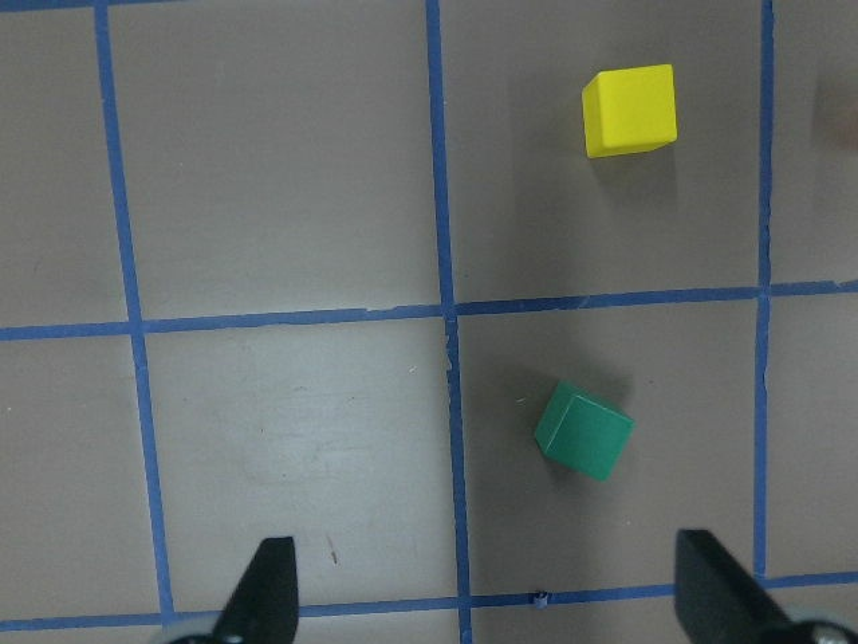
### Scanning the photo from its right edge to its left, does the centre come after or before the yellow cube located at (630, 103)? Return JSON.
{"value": "after"}

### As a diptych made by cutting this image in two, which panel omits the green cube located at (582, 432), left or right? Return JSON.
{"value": "left"}

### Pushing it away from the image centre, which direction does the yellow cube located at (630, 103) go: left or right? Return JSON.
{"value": "right"}

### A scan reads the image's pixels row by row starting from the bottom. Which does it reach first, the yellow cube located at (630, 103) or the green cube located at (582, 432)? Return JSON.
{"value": "the green cube"}

